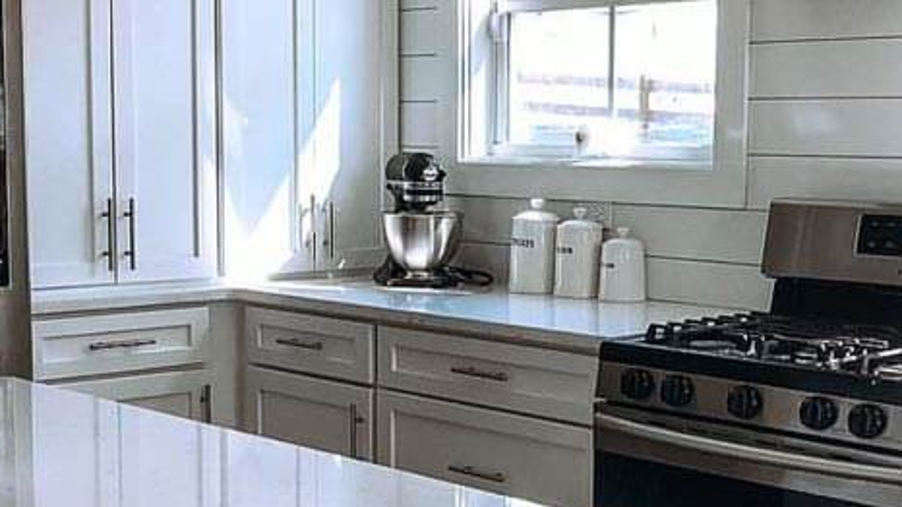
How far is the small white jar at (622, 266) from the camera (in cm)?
411.7
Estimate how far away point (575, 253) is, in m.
4.211
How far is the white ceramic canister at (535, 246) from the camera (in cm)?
428.5
